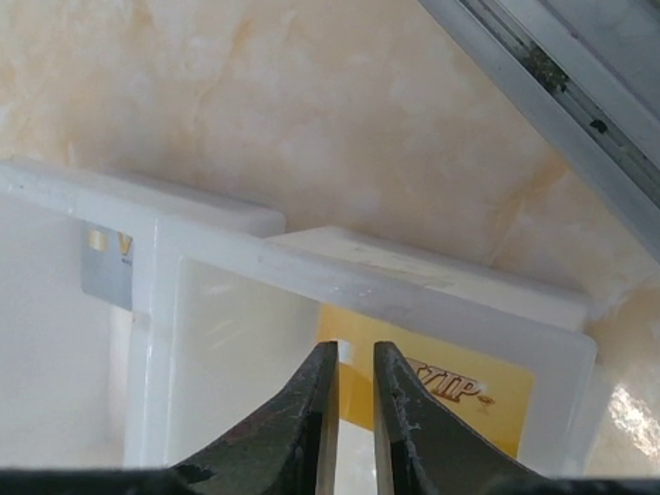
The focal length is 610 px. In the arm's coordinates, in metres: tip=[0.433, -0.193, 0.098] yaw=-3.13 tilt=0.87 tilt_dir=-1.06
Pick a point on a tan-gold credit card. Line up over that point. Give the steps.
Tan-gold credit card: at (478, 383)
Spot straight below the gripper: (470, 299)
Offset right in the picture ≈ 0.011 m
Offset up in the picture ≈ -0.023 m
Picture right, in the arm's axes = (cos(yaw), sin(yaw)) = (cos(-3.13), sin(-3.13)) = (-1.000, -0.012)
Picture up, in the arm's axes = (-sin(yaw), cos(yaw)) = (0.012, -1.000)
Move = offset right · picture right + offset up · picture up = 0.011 · (-1.000, -0.012) + (-0.023) · (0.012, -1.000) = (-0.011, 0.023) m
Target = tip + move = (0.433, -0.193) + (-0.011, 0.023) = (0.422, -0.170) m
Distance to move = √((-0.011)² + 0.023²) = 0.025 m
Lined up before moving (within 0.02 m)? 0.025 ≥ 0.02, so no
